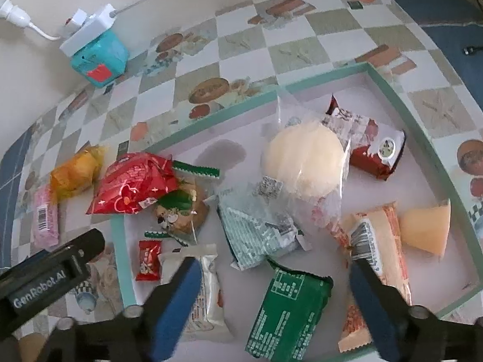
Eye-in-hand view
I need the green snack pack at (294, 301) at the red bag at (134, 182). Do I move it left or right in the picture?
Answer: left
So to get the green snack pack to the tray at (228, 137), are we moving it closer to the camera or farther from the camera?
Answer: farther
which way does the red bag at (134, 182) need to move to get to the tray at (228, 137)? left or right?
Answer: right
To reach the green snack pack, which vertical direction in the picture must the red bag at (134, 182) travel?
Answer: down
